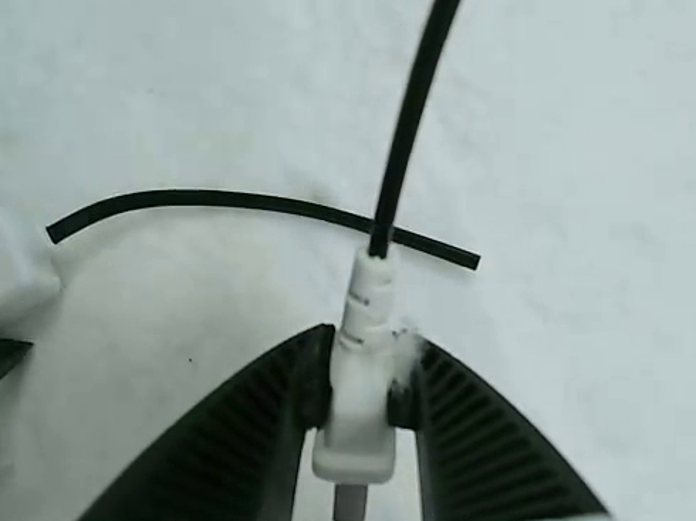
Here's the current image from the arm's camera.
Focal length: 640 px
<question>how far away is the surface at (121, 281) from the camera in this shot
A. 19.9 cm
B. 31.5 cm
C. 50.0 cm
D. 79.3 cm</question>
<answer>A</answer>
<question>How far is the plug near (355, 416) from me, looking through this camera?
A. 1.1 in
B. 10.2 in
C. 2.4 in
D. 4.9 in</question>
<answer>D</answer>
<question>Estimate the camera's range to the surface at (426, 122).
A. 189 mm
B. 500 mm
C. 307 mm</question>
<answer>A</answer>
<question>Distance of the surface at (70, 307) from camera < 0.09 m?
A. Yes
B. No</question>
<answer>B</answer>
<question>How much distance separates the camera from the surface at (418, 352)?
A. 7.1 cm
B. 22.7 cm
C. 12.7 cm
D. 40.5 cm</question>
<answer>C</answer>
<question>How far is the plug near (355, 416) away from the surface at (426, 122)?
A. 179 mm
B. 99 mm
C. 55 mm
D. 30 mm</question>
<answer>B</answer>
